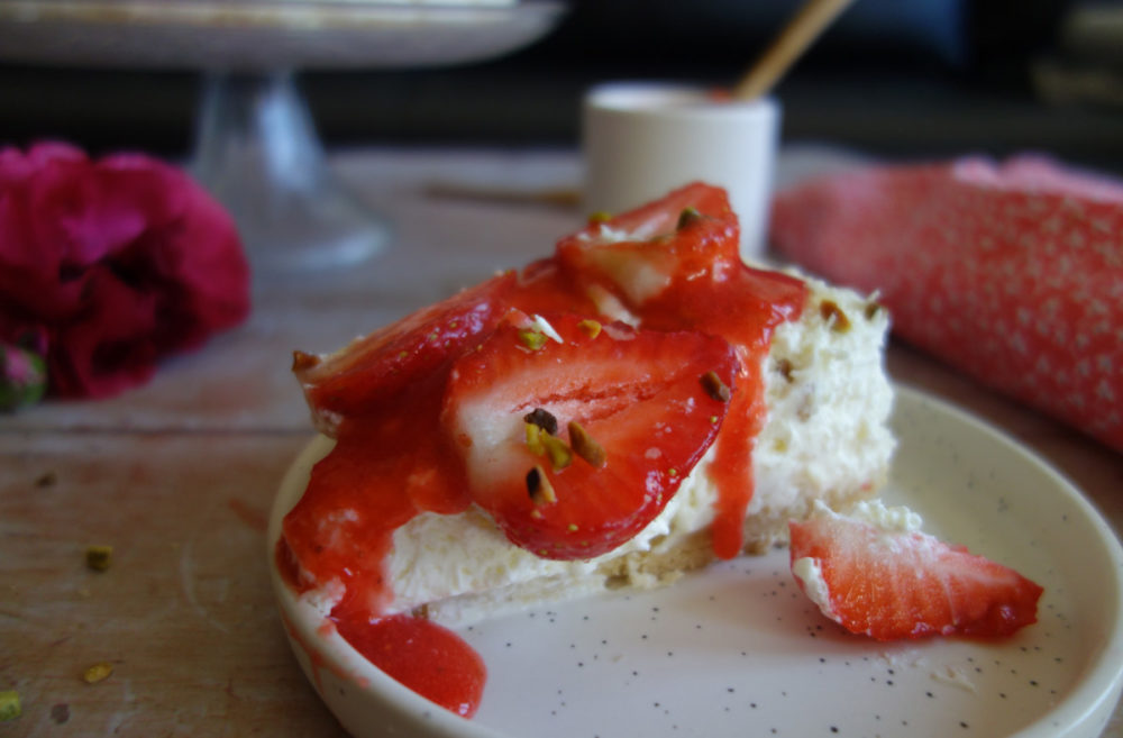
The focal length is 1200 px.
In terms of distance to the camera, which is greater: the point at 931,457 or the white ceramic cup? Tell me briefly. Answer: the white ceramic cup
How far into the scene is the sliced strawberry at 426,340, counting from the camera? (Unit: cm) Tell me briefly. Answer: Close to 18.1cm.
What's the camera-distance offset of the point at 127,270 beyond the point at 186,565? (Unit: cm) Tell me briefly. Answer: 6.1cm farther.
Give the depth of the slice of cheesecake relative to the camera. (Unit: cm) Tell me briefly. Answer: Roughly 17.1cm from the viewpoint.
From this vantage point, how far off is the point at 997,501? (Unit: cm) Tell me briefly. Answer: Roughly 20.3cm from the viewpoint.
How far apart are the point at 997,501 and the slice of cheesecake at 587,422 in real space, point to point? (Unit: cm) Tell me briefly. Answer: Approximately 7.9cm.
